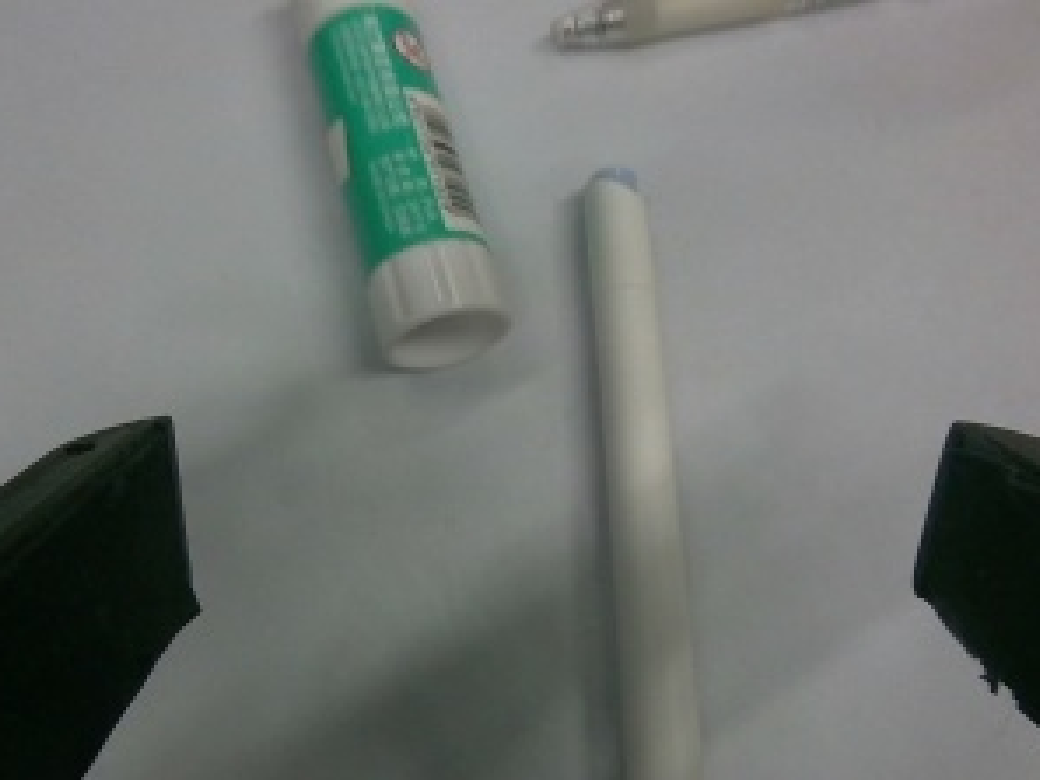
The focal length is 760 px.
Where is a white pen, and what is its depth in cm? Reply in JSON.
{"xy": [646, 526], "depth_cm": 13.7}
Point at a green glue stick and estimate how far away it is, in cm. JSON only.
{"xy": [397, 166], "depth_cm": 14.0}
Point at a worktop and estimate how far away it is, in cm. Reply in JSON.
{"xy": [1, 225], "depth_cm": 16.4}
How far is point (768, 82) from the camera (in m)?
0.176
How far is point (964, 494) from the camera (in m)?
0.084
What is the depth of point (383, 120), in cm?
14.3
